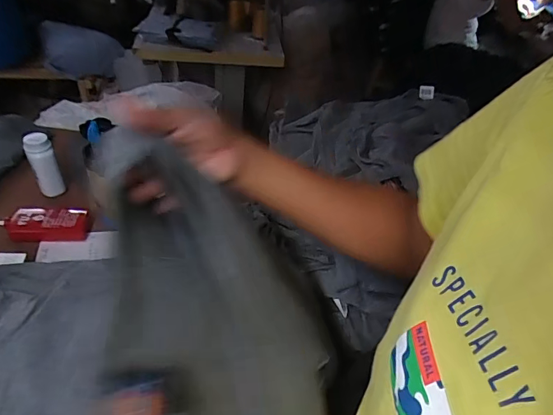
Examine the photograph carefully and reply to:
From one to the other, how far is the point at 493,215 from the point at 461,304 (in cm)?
5.3

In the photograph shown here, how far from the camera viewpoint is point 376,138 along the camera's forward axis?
68.2 centimetres

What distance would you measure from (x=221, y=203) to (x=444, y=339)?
19.1 centimetres

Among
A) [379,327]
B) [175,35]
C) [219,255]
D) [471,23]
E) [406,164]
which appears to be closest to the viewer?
[219,255]

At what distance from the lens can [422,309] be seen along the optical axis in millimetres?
232

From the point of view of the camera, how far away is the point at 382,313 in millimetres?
561

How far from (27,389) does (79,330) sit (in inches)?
2.55

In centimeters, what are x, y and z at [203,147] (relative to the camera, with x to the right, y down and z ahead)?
(-6.3, -5.1, 34.6)

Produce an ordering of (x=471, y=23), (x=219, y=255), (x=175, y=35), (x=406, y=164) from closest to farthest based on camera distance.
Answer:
1. (x=219, y=255)
2. (x=406, y=164)
3. (x=175, y=35)
4. (x=471, y=23)

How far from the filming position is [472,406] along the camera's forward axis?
0.599 ft

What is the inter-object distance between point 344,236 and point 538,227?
205mm

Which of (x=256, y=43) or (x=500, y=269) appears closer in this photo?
(x=500, y=269)

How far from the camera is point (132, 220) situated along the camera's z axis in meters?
0.258

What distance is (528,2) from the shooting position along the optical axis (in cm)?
212.2

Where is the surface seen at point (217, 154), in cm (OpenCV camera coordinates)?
(-5.2, -4.7, 35.4)

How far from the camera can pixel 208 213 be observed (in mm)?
310

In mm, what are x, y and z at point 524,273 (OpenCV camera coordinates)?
(118, 31, 191)

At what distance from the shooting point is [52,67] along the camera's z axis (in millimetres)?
1590

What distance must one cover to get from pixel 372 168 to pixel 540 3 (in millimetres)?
2075

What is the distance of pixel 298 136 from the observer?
0.801 metres

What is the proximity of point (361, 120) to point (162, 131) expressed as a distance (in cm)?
49.2

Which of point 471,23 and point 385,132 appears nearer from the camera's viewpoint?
point 385,132

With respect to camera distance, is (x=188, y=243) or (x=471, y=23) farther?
(x=471, y=23)
